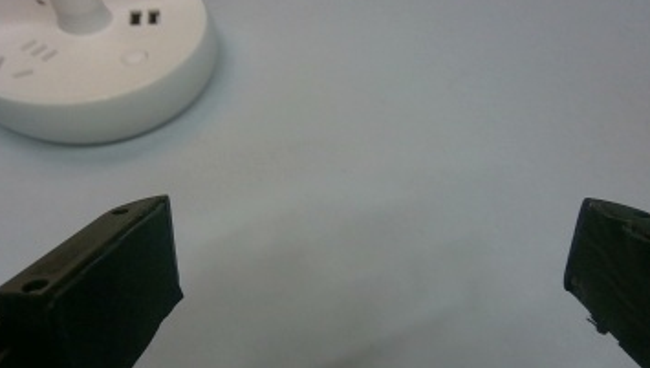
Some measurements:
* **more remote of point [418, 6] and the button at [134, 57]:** Point [418, 6]
